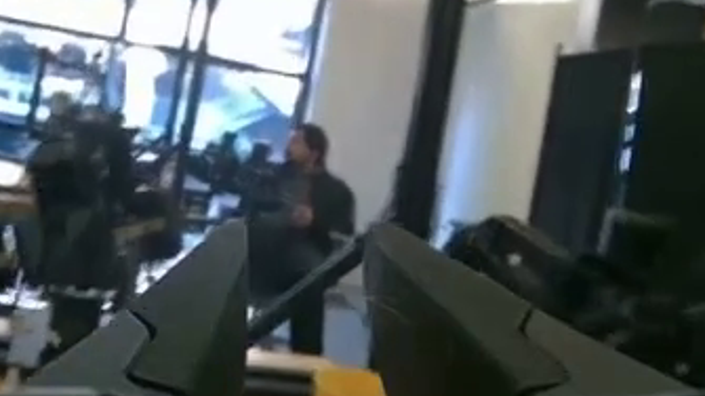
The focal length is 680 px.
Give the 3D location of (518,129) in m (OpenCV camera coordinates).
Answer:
(0.907, -0.389, 3.957)

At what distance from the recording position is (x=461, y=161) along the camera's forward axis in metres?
3.96

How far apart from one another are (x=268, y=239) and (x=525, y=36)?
2.24 meters

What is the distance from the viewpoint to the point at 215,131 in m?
4.23

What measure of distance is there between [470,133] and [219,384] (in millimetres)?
3951

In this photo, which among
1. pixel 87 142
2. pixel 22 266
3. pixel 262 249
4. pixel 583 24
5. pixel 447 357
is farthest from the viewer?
pixel 583 24

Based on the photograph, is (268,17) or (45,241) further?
(268,17)

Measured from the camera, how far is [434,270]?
0.09 m

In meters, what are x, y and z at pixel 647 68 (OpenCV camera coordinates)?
(1.033, -0.466, 2.564)

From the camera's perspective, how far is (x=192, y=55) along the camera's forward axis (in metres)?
4.16

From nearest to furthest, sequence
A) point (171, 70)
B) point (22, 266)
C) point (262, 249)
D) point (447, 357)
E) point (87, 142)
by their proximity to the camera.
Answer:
point (447, 357)
point (22, 266)
point (87, 142)
point (262, 249)
point (171, 70)

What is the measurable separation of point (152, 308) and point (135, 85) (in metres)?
4.30

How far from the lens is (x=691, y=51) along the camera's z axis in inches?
93.79

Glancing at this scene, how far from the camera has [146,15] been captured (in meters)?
4.10

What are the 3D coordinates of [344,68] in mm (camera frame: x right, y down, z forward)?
(-60, -798, 4192)

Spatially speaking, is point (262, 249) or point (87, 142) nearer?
point (87, 142)

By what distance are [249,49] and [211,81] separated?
0.32 m

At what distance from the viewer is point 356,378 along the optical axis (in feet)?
2.03

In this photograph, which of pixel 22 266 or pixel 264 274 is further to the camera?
pixel 264 274

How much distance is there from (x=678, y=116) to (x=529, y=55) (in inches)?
63.70

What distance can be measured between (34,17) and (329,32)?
1.84 m

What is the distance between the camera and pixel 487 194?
3966 mm

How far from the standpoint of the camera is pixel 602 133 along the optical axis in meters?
2.67
